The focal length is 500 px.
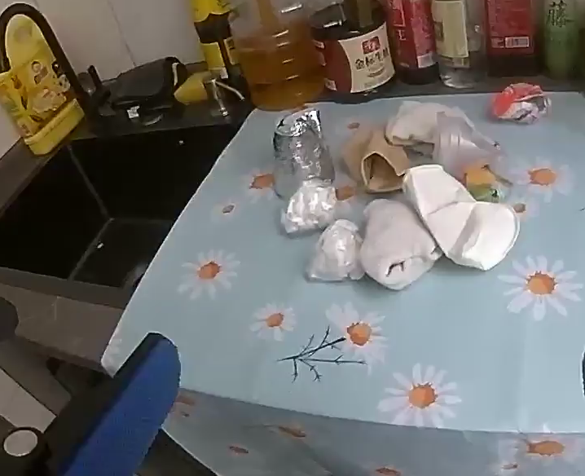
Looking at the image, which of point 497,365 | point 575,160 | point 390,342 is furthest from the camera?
point 575,160

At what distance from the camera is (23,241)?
2.551ft

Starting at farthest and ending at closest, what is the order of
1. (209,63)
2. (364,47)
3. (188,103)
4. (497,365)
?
1. (188,103)
2. (209,63)
3. (364,47)
4. (497,365)

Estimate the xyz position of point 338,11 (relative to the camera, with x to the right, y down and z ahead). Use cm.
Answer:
(5.2, -28.6, 58.6)

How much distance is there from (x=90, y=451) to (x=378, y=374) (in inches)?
11.55

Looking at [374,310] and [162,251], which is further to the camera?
[162,251]

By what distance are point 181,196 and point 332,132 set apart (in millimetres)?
343

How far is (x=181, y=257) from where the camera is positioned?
513 mm

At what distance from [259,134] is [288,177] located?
0.163m

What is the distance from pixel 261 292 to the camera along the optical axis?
0.446 m

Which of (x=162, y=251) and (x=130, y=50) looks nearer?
(x=162, y=251)

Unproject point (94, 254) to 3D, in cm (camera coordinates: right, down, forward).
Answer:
(-37.5, 3.6, 89.6)

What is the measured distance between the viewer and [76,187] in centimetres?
87.9

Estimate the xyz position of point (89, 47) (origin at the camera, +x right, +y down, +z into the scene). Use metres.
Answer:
(-0.405, -0.353, 0.862)

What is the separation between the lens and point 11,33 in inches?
29.27

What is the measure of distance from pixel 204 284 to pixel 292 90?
32.1 centimetres

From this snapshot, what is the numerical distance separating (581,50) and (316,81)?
0.360 m

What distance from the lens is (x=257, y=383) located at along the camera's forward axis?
1.241 ft

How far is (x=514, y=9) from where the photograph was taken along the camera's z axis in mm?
515

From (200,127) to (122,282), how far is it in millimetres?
304

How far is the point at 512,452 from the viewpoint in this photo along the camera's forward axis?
0.309 metres

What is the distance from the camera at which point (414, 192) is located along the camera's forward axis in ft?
1.241

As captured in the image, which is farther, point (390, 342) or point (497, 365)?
point (390, 342)
